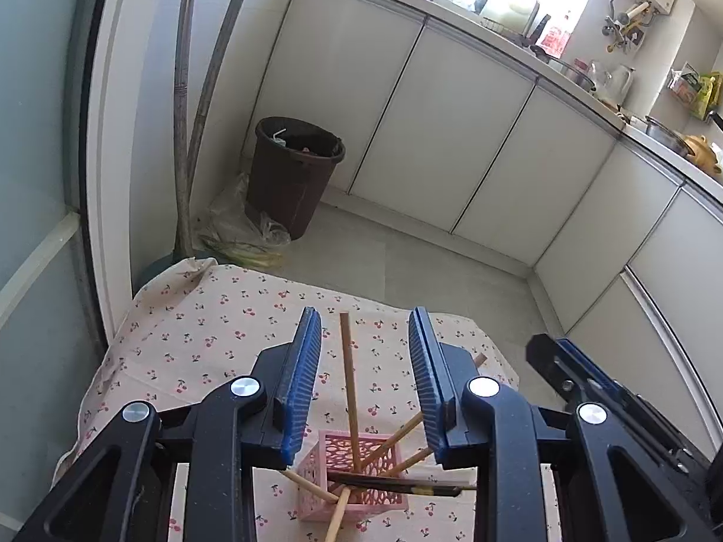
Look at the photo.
Compared to the pink lattice holder located at (332,450), does the cherry-print cloth located at (197,327) lie to the left or the right in this wrist-camera image? Return JSON.
Answer: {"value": "left"}
Tell me whether the cherry-print cloth located at (197,327) needs to go down or up in the image to reach the brown bin located at (289,178). Return JSON.
Answer: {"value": "up"}
I'm curious, is the brown bin located at (289,178) narrower than 110 mm? Return JSON.
Answer: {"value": false}
The pink lattice holder located at (332,450) doesn't move, so does the brown bin located at (289,178) have to travel farther from the camera or closer to the camera to get to it? Return JSON.
Answer: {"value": "closer"}
Is the cherry-print cloth located at (197,327) farther from the camera than the brown bin located at (289,178)? Answer farther if so, closer if not. Return JSON.
Answer: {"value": "closer"}
Assuming the plastic bag located at (224,229) stays put, should the pink lattice holder located at (332,450) be carried down or up in the picture to reach it? Return JSON.
Answer: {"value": "up"}
